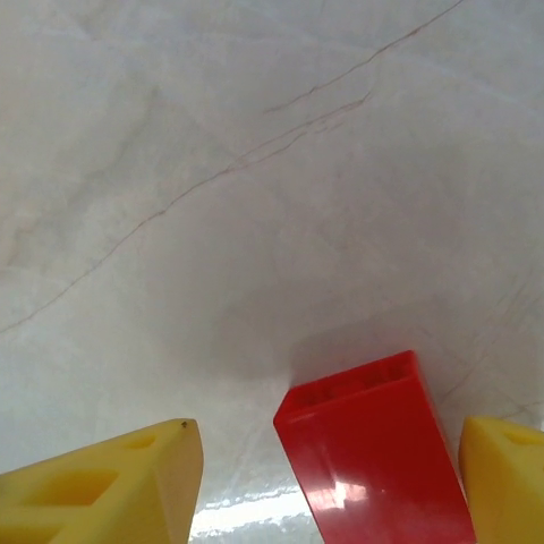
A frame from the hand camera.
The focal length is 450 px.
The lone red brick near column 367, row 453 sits 9 millimeters from the gripper's fingertips.
